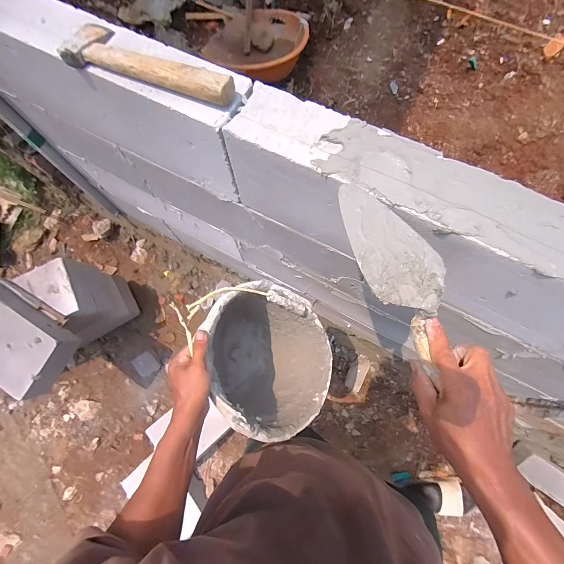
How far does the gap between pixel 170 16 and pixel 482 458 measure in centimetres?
182.6

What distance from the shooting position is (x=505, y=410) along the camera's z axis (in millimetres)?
287

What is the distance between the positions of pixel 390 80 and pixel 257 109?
45.80 inches

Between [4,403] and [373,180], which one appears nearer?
[373,180]

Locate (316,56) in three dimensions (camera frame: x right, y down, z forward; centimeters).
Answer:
(16.3, -105.2, 139.4)

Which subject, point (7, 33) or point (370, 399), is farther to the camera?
point (370, 399)

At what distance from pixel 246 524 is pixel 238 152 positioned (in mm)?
461

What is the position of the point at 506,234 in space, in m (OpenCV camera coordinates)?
(0.264, -0.056, 0.351)

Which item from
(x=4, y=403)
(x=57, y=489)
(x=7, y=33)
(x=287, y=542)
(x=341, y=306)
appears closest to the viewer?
(x=287, y=542)

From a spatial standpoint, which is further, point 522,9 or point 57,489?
point 57,489

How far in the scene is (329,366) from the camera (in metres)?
0.613

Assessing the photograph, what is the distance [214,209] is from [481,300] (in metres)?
0.563

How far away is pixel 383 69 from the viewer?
4.224 feet

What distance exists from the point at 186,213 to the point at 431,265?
698mm

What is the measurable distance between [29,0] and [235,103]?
0.418 m

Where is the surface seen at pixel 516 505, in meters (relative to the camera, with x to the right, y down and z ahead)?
(0.199, 0.190, 0.253)

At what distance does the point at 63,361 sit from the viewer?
3.049 ft

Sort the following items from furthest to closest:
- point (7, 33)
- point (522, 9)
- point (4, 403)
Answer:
point (4, 403) > point (522, 9) > point (7, 33)

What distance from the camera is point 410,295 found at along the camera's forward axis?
1.016 feet

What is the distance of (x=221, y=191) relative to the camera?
0.595 m

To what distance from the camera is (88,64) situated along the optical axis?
0.451 meters

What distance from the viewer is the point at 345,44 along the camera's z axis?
133.4 centimetres

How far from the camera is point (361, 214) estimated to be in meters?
0.344
